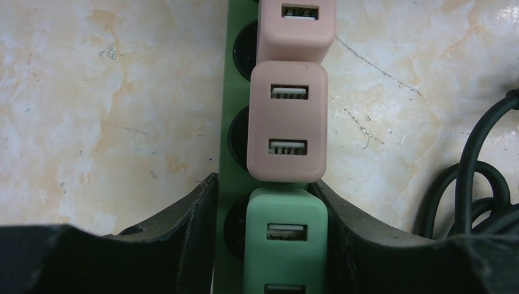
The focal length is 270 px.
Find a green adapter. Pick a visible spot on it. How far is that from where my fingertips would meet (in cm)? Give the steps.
Where the fingertips would meet: at (263, 181), depth: about 14.9 cm
Green adapter: at (287, 214), depth: about 8.1 cm
Forward = object depth - fingertip depth = 8.1 - 14.9 = -6.8 cm
Right of the fingertips: about 0.7 cm
Down from the fingertips: about 0.1 cm
Straight-line distance = sqrt(forward^2 + right^2 + down^2) = sqrt((-6.8)^2 + 0.7^2 + 0.1^2) = 6.8 cm
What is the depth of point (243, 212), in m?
0.12
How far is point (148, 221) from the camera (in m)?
0.09
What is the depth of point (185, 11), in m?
0.18
